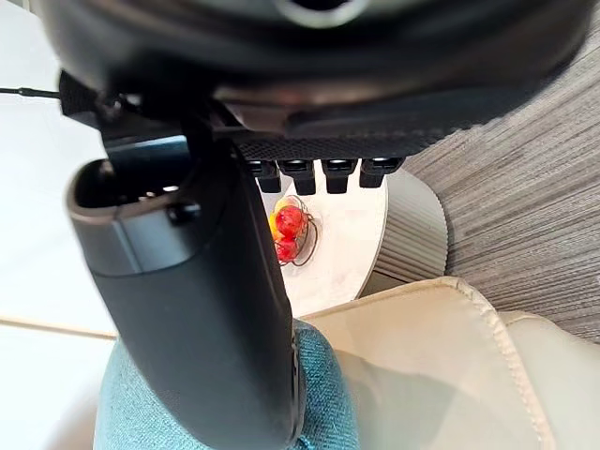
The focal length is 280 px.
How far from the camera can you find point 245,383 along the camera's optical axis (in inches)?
2.68

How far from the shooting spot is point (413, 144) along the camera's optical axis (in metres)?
0.078

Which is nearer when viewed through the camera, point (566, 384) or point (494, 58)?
point (494, 58)

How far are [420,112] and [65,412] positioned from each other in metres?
1.038

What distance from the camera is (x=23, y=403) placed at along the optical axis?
667 millimetres

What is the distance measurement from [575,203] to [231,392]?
73.6cm

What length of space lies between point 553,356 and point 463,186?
0.635 meters

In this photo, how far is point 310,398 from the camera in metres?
0.137

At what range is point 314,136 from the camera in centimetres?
5.9

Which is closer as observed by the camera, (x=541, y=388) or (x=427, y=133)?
(x=427, y=133)

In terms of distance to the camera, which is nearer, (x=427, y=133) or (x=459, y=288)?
(x=427, y=133)

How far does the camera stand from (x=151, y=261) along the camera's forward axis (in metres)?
0.049

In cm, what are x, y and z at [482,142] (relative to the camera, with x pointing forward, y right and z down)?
(75.4, 46.9, -23.3)

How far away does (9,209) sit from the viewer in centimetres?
75.2

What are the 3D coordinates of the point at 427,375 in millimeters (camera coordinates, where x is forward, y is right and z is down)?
(200, 85, 103)

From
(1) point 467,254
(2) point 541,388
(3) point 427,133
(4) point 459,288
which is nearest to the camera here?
(3) point 427,133

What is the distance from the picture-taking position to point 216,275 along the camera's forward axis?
0.055 meters

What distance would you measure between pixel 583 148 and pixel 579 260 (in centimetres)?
23.5

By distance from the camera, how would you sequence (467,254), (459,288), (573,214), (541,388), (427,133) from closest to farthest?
(427,133) → (541,388) → (459,288) → (573,214) → (467,254)

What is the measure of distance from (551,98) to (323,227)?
0.618 meters

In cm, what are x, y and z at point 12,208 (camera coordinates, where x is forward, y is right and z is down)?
(75.6, -81.0, -5.9)

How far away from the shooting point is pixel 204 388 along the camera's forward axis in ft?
0.215

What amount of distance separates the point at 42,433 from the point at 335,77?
3.420 ft
